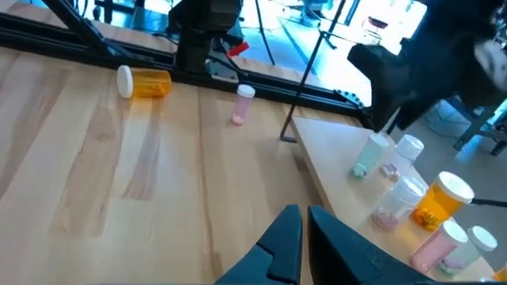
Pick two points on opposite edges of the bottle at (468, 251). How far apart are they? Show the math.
Physical span ≈ 6.2 cm
Opposite edges: (447, 273), (488, 232)
Apparent span = √((488 − 447)² + (273 − 232)²) = 58 px
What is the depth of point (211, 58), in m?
0.561
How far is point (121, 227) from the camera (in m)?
0.299
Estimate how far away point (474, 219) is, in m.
2.160
